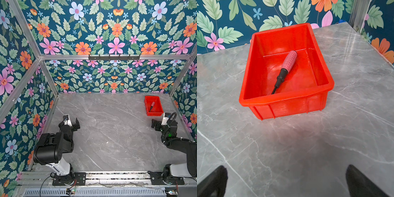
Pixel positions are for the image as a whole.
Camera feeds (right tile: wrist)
### Edge to edge, how wide is the red bin @ column 287, row 107?
1) 218 mm
2) 129 mm
2

### What's the range from the camera to the red bin @ column 287, row 107?
1) 341 mm
2) 188 mm
3) 617 mm
4) 104 mm
2

### Distance of the screwdriver @ column 286, row 66 from the lens?
1) 164 mm
2) 252 mm
3) 599 mm
4) 389 mm
2

